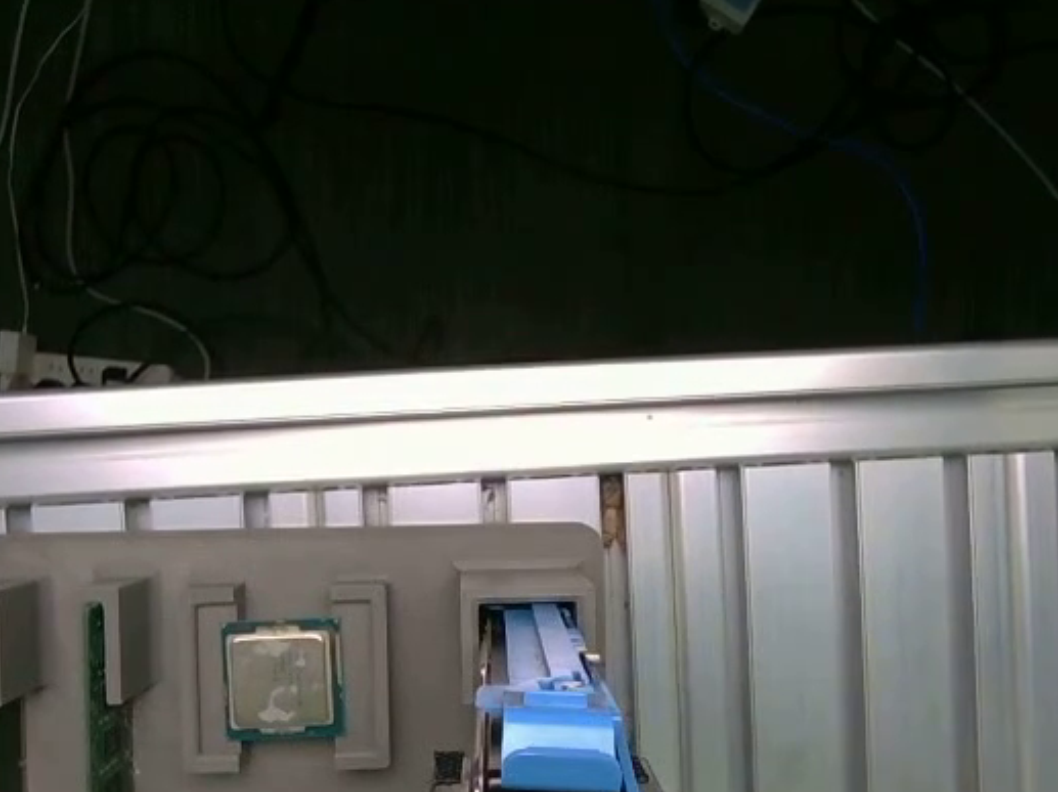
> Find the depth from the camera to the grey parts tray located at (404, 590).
I'd say 265 mm.
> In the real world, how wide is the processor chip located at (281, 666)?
It measures about 35 mm.
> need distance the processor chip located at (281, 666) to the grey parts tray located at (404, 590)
Estimated: 45 mm.
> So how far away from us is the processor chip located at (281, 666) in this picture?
Estimated at 252 mm.
